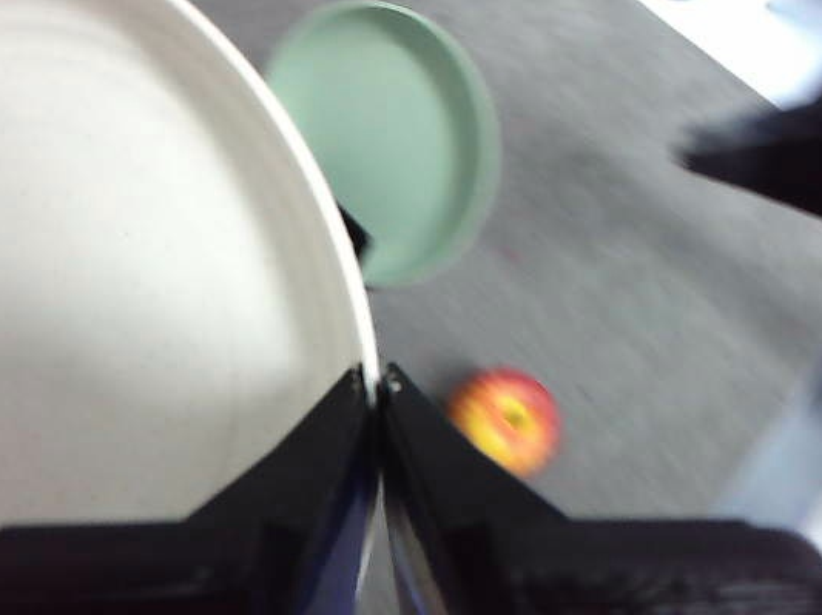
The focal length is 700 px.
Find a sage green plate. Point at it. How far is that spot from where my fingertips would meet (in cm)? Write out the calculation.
Where the fingertips would meet: pixel (373, 387), depth ≈ 13.3 cm
Sage green plate: pixel (387, 102), depth ≈ 50.1 cm
Ahead = object depth − fingertip depth = 50.1 − 13.3 = 36.8 cm
Right of the fingertips ≈ 1.0 cm
Down from the fingertips ≈ -13.0 cm
Distance = √(ahead² + right² + down²) = √(36.8² + 1.0² + (-13.0)²) = 39.0 cm
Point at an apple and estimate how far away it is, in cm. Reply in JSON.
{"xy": [505, 410], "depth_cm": 47.4}
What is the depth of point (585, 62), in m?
0.807
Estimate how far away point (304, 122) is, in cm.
53.4
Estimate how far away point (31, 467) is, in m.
0.170
